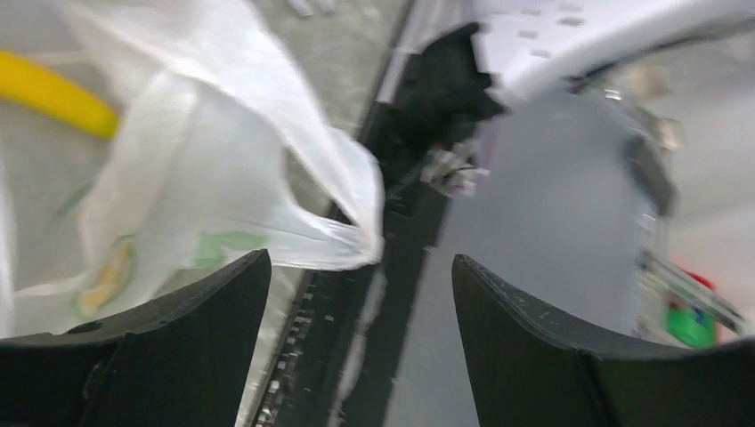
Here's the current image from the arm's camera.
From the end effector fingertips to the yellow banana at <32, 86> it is 0.29 m.
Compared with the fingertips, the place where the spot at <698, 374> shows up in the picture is lower.
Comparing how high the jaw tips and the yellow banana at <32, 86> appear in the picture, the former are lower.
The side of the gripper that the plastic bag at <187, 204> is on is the left.
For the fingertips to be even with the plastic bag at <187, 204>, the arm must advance 0.10 m.
